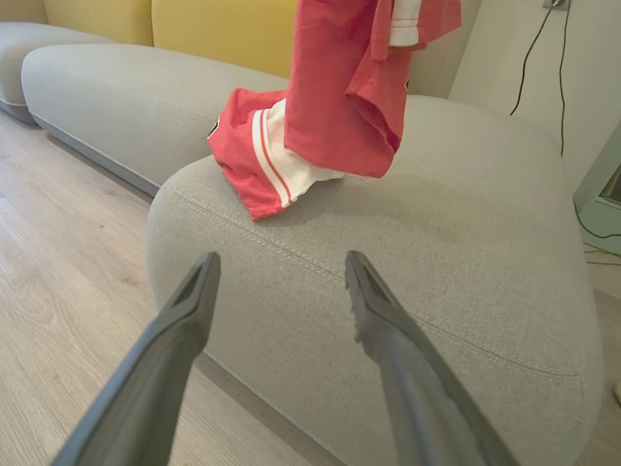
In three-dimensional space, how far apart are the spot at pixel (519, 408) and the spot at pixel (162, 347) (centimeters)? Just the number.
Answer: 31.7
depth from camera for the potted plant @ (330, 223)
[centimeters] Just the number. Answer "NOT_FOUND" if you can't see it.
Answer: NOT_FOUND
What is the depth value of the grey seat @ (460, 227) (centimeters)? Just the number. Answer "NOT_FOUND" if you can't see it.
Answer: 37.1
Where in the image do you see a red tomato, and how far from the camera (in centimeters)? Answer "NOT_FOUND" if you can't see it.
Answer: NOT_FOUND
